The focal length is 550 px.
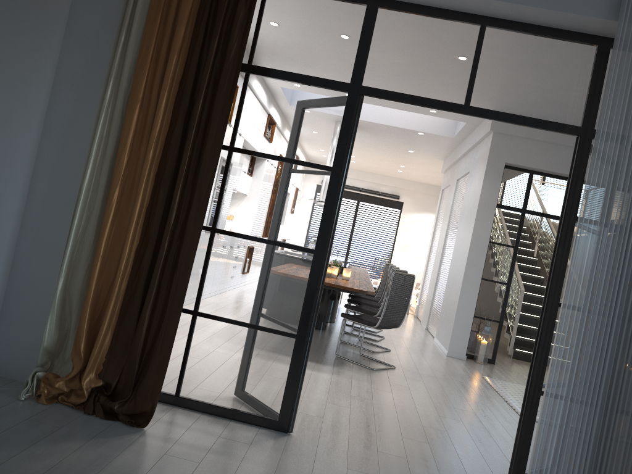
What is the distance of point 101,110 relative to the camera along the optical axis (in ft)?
10.2

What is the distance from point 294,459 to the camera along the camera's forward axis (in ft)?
9.61

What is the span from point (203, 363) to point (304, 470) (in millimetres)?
920

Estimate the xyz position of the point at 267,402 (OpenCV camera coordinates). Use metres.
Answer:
(-0.29, 1.09, 3.31)

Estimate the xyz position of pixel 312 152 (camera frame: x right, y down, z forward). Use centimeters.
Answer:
(-2, -43, 335)

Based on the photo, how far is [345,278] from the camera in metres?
6.06

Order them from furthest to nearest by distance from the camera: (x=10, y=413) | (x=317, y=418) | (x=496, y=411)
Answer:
(x=496, y=411), (x=317, y=418), (x=10, y=413)

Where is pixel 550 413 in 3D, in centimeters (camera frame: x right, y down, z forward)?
(125, 102, 291)

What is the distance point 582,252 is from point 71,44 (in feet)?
10.4

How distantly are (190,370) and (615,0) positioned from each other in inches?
128

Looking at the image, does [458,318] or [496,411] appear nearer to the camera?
[496,411]

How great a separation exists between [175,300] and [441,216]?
858 centimetres

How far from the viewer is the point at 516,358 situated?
835cm

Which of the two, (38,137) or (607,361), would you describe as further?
(38,137)

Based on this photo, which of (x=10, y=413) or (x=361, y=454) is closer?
(x=10, y=413)

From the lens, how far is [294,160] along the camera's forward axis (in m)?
3.35

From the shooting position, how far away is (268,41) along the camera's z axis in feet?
11.2

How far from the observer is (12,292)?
10.6ft

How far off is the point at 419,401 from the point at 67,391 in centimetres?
287

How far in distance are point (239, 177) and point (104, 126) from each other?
82 cm

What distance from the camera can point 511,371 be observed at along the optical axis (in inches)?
283

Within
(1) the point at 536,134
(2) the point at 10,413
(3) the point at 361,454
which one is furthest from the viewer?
(1) the point at 536,134

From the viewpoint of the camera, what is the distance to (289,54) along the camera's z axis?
11.1 feet
